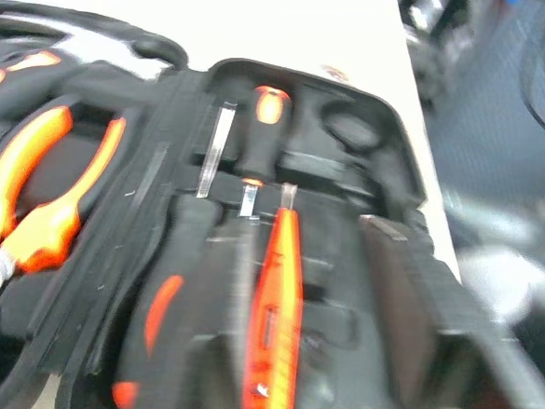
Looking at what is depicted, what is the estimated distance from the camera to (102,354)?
0.123 metres

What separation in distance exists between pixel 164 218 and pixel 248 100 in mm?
111

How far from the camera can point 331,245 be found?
175 millimetres

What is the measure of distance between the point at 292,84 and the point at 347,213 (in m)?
0.107

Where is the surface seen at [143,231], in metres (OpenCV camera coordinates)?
(-0.054, 0.011, 0.156)

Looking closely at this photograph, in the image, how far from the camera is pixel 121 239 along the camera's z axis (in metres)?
0.148

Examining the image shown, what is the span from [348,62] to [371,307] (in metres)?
0.230

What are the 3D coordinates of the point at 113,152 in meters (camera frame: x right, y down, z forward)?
(-0.076, -0.025, 0.177)

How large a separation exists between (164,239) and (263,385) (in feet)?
0.233

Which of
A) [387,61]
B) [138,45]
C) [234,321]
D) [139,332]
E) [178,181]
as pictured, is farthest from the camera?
[387,61]

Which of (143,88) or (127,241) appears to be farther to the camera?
(143,88)

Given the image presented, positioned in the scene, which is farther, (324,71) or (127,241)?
(324,71)

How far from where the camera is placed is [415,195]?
0.206m

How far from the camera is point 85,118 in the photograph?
20.4cm

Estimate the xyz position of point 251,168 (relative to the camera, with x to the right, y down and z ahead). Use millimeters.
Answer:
(-11, -19, 195)

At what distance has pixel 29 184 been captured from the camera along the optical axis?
0.540ft

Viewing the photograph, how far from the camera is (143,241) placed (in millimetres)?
153

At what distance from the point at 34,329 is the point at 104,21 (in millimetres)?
208

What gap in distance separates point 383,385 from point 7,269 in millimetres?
153

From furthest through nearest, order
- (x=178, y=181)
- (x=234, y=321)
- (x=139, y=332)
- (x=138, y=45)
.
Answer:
(x=138, y=45)
(x=178, y=181)
(x=139, y=332)
(x=234, y=321)

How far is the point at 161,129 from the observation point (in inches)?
7.74

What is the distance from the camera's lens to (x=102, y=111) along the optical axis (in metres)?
0.206

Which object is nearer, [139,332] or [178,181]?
[139,332]
